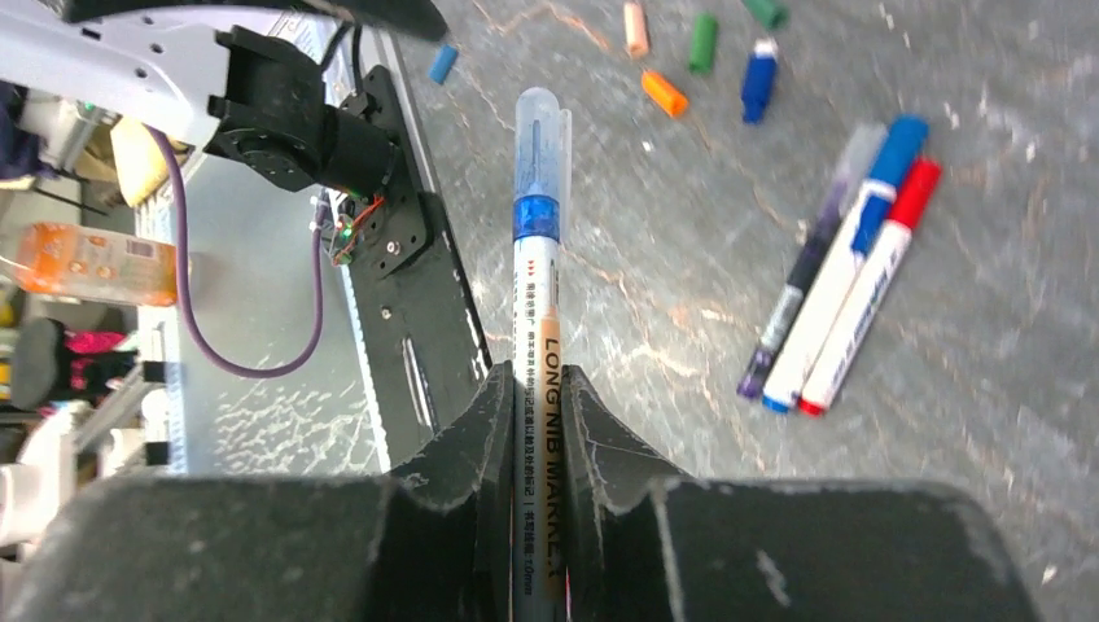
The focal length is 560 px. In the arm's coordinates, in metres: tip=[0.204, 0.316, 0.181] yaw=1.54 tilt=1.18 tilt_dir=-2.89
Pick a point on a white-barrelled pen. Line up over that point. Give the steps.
White-barrelled pen: at (538, 298)
Spot straight below the gripper: (732, 401)
Error right in the picture ≈ 0.012 m (measured parallel to the ground, though from here the point appears left of the landing spot)
Error up in the picture ≈ 0.016 m
Picture right, in the arm's axes = (cos(yaw), sin(yaw)) = (cos(1.54), sin(1.54)) = (0.031, 1.000)
Picture up, in the arm's axes = (-sin(yaw), cos(yaw)) = (-1.000, 0.031)
Move = error right × picture right + error up × picture up = 0.012 × (0.031, 1.000) + 0.016 × (-1.000, 0.031) = (-0.016, 0.012) m
Target = tip + move = (0.204, 0.316) + (-0.016, 0.012) = (0.188, 0.328) m
Length of the move = √((-0.016)² + 0.012²) = 0.02000 m
Lined up before the move (within 0.02 m)? 0.02000 ≥ 0.02, so no
